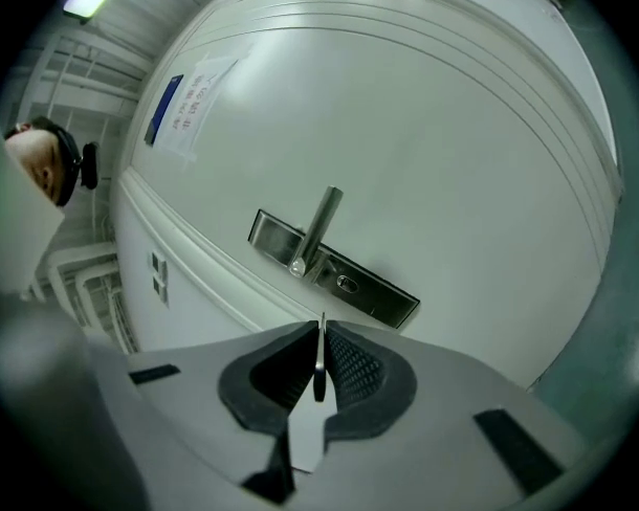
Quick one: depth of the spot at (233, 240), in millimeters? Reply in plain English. It's about 311mm away.
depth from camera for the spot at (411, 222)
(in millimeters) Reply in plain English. The spot at (411, 222) sits about 218mm away.
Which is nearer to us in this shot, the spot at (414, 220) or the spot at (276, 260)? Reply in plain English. The spot at (414, 220) is in front.
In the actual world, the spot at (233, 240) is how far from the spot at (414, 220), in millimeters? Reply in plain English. About 342mm.
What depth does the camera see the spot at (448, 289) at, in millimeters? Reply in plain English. 224mm.
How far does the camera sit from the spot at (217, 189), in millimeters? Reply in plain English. Close to 294mm.
